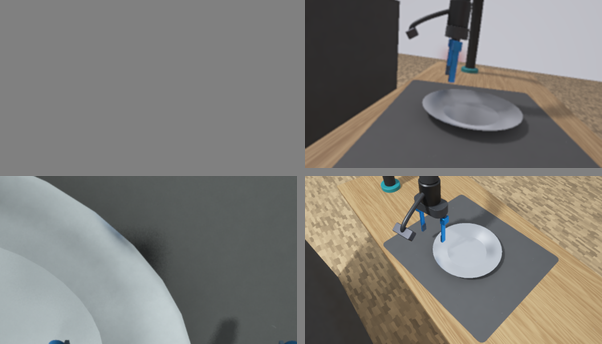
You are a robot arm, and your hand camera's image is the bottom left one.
Is the gap between the camera and the spot at (x=219, y=237) smaller than 10 centimeters? Write 1 for yes and 0 for no. -> 0
Please tell me the depth of the plate near (x=44, y=291) as seen from the camera. -> 20.8 centimeters
Work out how far the spot at (x=262, y=328) is from the camera's viewpoint. -> 21.5 centimeters
Which one's further back, the spot at (x=74, y=297) or the spot at (x=85, y=231)? -> The spot at (x=74, y=297)
Find the distance between the spot at (x=262, y=328) and the plate near (x=44, y=291). -> 12.6 centimeters
Give me the direct distance from the spot at (x=74, y=297) to the spot at (x=176, y=259). -> 6.1 centimeters
How far back from the lens is the spot at (x=14, y=339)? -> 22.9 centimeters
